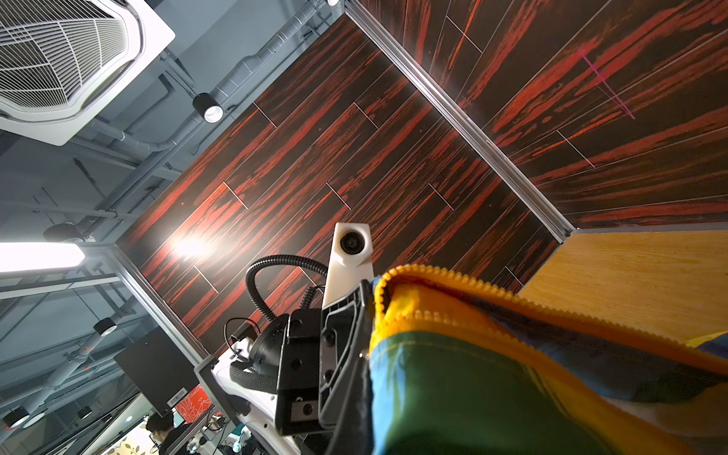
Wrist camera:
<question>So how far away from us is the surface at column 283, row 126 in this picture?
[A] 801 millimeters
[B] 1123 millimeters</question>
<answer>A</answer>
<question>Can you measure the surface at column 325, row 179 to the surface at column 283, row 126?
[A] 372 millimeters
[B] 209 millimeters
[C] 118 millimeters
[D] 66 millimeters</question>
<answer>B</answer>
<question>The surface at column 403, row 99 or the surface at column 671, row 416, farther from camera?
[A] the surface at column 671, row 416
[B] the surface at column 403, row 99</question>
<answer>B</answer>
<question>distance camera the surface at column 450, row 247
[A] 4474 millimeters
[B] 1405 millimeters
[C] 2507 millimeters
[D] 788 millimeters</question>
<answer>D</answer>
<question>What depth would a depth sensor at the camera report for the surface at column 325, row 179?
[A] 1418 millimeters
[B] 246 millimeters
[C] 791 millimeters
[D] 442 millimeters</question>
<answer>C</answer>
